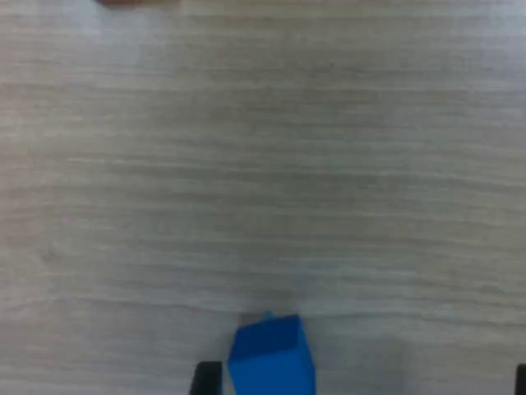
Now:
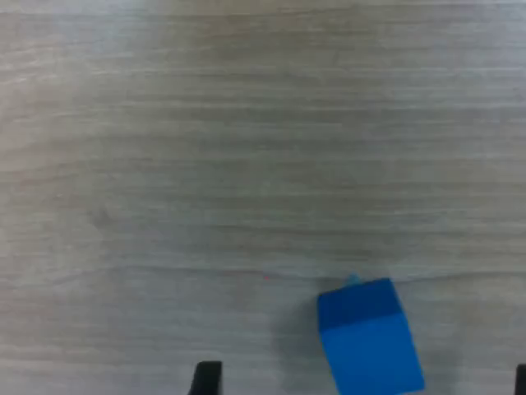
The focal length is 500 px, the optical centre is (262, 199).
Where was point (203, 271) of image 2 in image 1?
[139, 304]
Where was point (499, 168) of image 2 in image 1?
[389, 225]
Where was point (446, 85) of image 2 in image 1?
[344, 155]
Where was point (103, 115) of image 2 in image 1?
[54, 168]
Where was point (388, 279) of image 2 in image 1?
[296, 316]
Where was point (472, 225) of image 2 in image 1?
[368, 272]
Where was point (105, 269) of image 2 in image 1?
[53, 300]
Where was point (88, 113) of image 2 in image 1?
[41, 166]
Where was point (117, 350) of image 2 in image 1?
[63, 372]
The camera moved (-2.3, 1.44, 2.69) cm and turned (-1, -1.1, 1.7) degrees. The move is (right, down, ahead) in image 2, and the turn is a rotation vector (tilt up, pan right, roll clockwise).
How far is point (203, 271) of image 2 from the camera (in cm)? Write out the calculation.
Match in image 1: (139, 304)
Lens distortion: small
Without the rotation = (139, 304) rotated by (1, 1.1, -1.7) degrees = (153, 298)
Disparity in x = 153 − 203 = -50 px
Pixels from centre = 153 − 262 = -109 px
Depth = (focal length × move right − pixels from centre × move ahead) / disparity = (500 × (-2.3) − (-109) × 2.69) / (-50) = (-1150 − (-293.21)) / (-50) = -856.79 / (-50) = 17.1 cm
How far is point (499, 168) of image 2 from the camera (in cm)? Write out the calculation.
Match in image 1: (389, 225)
Lens distortion: small
Without the rotation = (389, 225) rotated by (1, 1.1, -1.7) degrees = (400, 212)
Disparity in x = 400 − 499 = -99 px
Pixels from centre = 400 − 262 = 138 px
Depth = (focal length × move right − pixels from centre × move ahead) / disparity = (500 × (-2.3) − 138 × 2.69) / (-99) = (-1150 − 371.22) / (-99) = -1521.22 / (-99) = 15.4 cm
